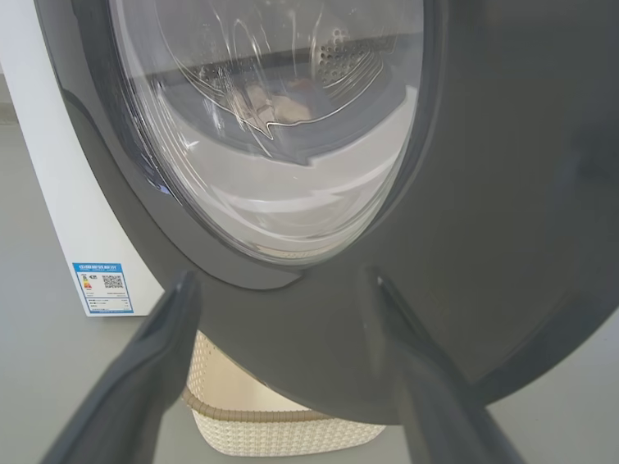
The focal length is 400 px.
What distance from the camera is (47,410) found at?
493mm

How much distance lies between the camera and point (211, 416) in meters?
0.388

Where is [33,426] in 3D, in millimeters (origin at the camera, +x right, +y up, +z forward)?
(-336, -238, 477)

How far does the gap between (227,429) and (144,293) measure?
0.817 feet

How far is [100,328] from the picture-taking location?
1.959 feet

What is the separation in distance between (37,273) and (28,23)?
1.492 feet

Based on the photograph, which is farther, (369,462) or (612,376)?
(612,376)

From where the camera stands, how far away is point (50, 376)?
528mm

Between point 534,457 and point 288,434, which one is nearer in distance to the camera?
point 288,434

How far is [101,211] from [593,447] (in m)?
0.694

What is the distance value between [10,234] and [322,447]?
682 mm

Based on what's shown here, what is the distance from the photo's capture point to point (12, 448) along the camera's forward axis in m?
0.455

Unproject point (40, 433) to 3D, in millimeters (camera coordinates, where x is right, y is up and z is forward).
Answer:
(-322, -243, 471)

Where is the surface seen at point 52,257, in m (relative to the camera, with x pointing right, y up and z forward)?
(-0.458, -0.047, 0.692)

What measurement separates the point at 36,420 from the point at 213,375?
220 millimetres

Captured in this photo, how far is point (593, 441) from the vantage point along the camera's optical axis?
1.771 feet

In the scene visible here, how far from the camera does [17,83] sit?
1.277 ft

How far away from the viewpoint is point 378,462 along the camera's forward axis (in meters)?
0.495

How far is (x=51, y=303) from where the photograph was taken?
61.9 cm

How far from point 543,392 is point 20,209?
98.8 cm
